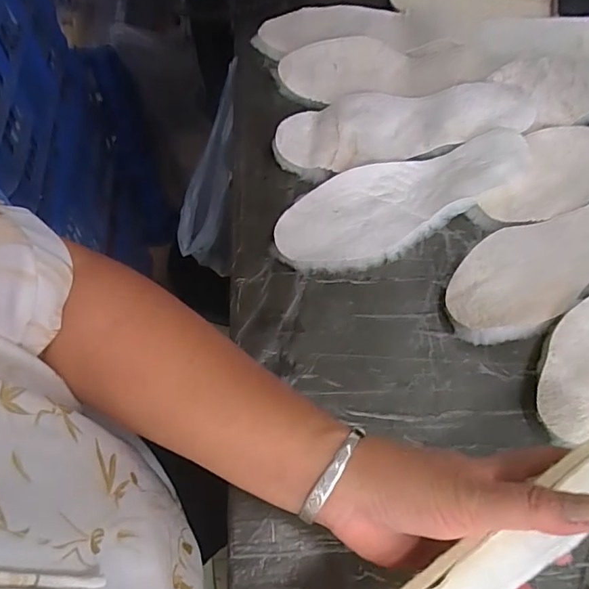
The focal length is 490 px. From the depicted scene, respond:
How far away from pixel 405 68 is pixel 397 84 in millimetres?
25

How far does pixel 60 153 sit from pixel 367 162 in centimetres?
46.8

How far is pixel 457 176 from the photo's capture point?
51.9 cm

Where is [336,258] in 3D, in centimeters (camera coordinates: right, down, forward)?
(4.0, -3.3, 46.5)

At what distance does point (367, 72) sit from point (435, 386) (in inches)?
14.78

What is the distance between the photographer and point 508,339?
0.436 m

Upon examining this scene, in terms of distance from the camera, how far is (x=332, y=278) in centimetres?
47.0

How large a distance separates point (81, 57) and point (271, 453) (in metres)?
0.871

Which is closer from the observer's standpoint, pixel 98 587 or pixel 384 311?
pixel 98 587

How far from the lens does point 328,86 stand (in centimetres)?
57.4

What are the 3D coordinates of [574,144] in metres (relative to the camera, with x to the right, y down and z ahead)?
(0.305, -0.162, 0.549)

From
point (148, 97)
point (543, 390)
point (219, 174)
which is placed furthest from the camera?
point (148, 97)

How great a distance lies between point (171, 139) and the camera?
1068 millimetres

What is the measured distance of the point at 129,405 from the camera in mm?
277

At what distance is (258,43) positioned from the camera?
24.05 inches

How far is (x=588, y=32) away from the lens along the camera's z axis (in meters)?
0.628

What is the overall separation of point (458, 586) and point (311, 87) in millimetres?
509

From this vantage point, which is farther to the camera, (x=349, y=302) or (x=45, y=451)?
(x=349, y=302)

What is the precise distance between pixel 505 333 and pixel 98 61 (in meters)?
0.826

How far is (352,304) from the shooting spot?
0.463 meters

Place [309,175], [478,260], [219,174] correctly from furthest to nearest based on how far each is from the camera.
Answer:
[219,174] > [309,175] > [478,260]

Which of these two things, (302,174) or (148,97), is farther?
(148,97)

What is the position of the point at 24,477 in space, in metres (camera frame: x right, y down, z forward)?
(-0.116, 0.079, 0.209)
